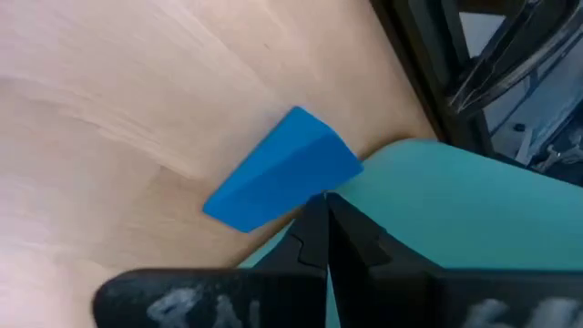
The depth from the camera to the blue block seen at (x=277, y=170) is 4.9 inches.
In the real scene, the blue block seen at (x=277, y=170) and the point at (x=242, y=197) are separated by 0.7 inches, point to point.
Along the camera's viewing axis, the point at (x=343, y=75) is 4.9 inches out.
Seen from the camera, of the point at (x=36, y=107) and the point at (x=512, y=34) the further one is the point at (x=512, y=34).
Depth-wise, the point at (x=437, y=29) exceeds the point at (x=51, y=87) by 1.4 inches.
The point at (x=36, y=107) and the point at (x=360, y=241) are 3.5 inches apart.
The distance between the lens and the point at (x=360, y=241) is 2.8 inches.
